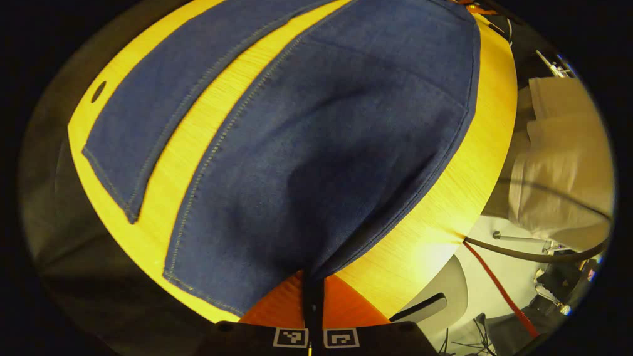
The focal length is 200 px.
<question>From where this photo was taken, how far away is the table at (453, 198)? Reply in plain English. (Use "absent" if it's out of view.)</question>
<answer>The depth is 7.1 inches.</answer>
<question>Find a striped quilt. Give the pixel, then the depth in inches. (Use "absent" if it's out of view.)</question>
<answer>absent</answer>
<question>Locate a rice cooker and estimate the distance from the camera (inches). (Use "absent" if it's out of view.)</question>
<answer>absent</answer>
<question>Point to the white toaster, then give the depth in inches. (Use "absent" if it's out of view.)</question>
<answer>absent</answer>
